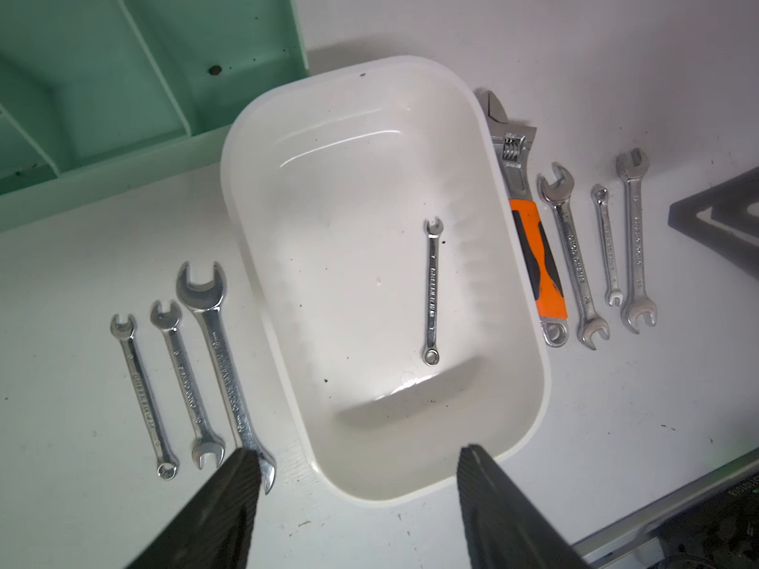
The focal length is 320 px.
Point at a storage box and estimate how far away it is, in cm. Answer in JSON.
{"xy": [339, 140], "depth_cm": 24.9}
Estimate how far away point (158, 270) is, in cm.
23.8
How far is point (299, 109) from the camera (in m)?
0.200
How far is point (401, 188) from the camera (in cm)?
25.5
